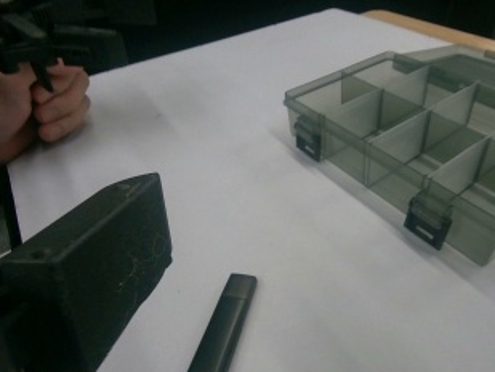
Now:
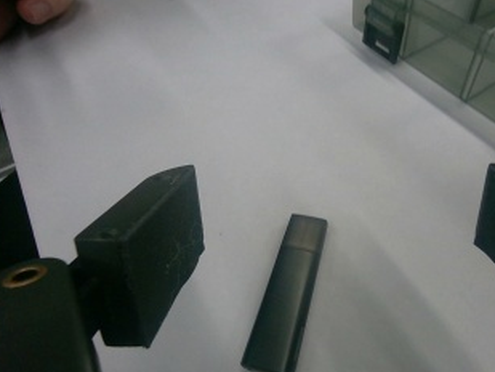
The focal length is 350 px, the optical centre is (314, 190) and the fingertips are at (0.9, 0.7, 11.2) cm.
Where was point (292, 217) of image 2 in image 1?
[231, 275]
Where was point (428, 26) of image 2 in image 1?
[335, 137]
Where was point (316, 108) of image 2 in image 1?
[258, 196]
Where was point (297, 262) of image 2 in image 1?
[231, 307]
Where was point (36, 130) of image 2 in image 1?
[42, 221]
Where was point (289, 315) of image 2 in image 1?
[221, 344]
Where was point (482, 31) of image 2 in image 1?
[365, 141]
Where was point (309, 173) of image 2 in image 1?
[248, 244]
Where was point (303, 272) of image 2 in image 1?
[235, 314]
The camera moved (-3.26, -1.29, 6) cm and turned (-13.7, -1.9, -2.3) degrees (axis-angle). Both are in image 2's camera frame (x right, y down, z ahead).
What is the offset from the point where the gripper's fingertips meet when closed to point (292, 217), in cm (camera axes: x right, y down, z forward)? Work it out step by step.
In image 1: (231, 275)
Lens distortion: small
With the camera's turn undone = (231, 275) rotated by (13.7, 1.9, 2.3) degrees = (244, 186)
Shift in x = 244 − 292 = -48 px
Pixels from centre = 244 − 314 = -70 px
Depth = (focal length × move right − pixels from centre × move ahead) / shift = (350 × (-3.26) − (-70) × 6) / (-48) = (-1141 − (-420)) / (-48) = -721 / (-48) = 15.0 cm
Right of the camera = (x − centre x) × depth / focal length = (292 − 314) × 15.0 / 350 = -0.9 cm
Down from the camera = (y − centre y) × depth / focal length = (217 − 190) × 15.0 / 350 = 1.2 cm
From the fingertips = (right, down, depth) − fingertips = (-0.9, 1.2, 15.0) − (0.9, 0.7, 11.2) = (-1.8, 0.5, 3.8) cm
Between the fingers? no
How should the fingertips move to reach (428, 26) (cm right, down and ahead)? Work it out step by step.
In image 1: (335, 137)
Lens distortion: small
With the camera's turn undone = (335, 137) rotated by (13.7, 1.9, 2.3) degrees = (353, 47)
Shift in x = 353 − 428 = -75 px
Pixels from centre = 353 − 314 = 39 px
Depth = (focal length × move right − pixels from centre × move ahead) / shift = (350 × (-3.26) − 39 × 6) / (-75) = (-1141 − 234) / (-75) = -1375 / (-75) = 18.3 cm
Right of the camera = (x − centre x) × depth / focal length = (428 − 314) × 18.3 / 350 = 6.0 cm
Down from the camera = (y − centre y) × depth / focal length = (26 − 190) × 18.3 / 350 = -8.6 cm
From the fingertips = (right, down, depth) − fingertips = (6.0, -8.6, 18.3) − (0.9, 0.7, 11.2) = (5.1, -9.3, 7.1) cm
Between the fingers? no
